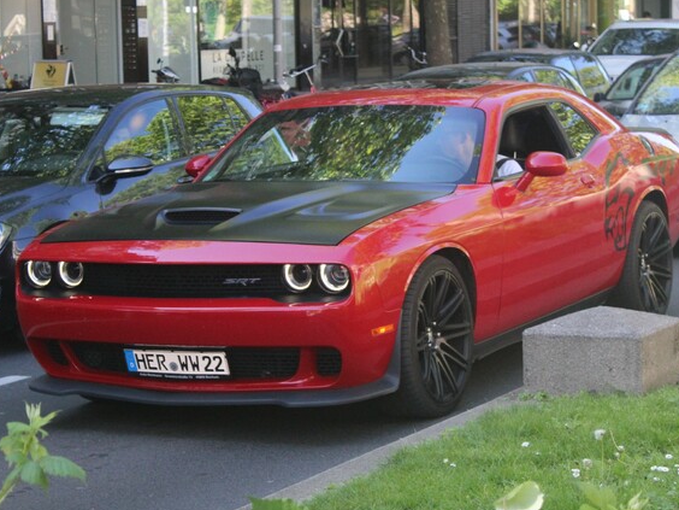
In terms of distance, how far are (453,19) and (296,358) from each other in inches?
1200

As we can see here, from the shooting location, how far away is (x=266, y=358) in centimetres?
636

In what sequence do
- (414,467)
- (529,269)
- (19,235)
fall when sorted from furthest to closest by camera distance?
(19,235) → (529,269) → (414,467)

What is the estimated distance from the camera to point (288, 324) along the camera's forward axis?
20.3ft

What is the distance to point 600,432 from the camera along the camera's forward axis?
5588 millimetres

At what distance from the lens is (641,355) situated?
6423mm

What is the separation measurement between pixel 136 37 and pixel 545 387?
19.7 m

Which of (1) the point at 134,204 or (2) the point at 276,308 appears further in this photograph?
(1) the point at 134,204

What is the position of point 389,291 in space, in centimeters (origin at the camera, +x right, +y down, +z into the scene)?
(22, 16, 635)

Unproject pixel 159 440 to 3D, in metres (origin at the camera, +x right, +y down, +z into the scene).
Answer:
(-0.82, 0.85, 6.70)

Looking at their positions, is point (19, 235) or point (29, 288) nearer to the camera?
point (29, 288)

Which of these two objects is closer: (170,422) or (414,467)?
(414,467)

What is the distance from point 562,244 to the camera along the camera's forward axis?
7850mm

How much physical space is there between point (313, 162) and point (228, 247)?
56.8 inches

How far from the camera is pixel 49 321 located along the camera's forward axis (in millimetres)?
6737

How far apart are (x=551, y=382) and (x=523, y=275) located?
978 mm

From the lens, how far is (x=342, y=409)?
23.6 ft

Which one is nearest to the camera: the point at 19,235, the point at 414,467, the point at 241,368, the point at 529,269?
the point at 414,467

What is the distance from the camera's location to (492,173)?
7.48m

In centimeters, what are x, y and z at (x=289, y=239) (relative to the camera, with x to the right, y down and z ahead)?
(-21, -7, 631)

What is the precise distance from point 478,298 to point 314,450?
1194mm

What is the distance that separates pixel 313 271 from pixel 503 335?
159 cm

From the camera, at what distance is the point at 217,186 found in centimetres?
763
